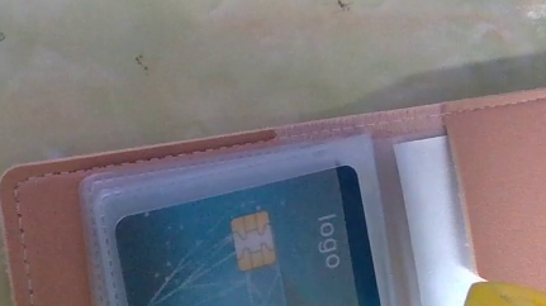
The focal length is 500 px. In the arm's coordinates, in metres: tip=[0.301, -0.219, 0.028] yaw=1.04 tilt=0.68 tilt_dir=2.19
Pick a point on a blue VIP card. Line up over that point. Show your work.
Blue VIP card: at (251, 283)
Spot straight below the gripper: (205, 270)
Offset right in the image ~ 0.010 m
Offset up in the image ~ -0.003 m
Image right, in the arm's axes = (cos(yaw), sin(yaw)) = (cos(1.04), sin(1.04)) = (0.506, 0.862)
Image up, in the arm's axes = (-sin(yaw), cos(yaw)) = (-0.862, 0.506)
Move = offset right * image right + offset up * image up = 0.010 * (0.506, 0.862) + (-0.003) * (-0.862, 0.506) = (0.008, 0.007) m
Goal = tip + move = (0.301, -0.219) + (0.008, 0.007) = (0.309, -0.212) m
Distance to move = sqrt(0.008**2 + 0.007**2) = 0.011 m
Lined up to begin with (within 0.02 m)? 0.011 < 0.02, so yes
